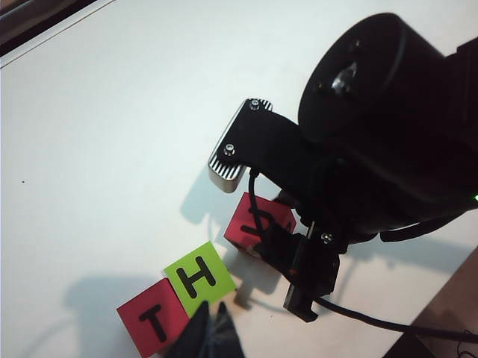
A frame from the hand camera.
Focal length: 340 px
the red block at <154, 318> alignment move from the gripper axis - Left by 73 mm, down by 179 mm.
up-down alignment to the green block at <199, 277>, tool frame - Down by 156 mm.
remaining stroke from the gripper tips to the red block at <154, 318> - 142 mm.
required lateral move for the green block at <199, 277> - Left.
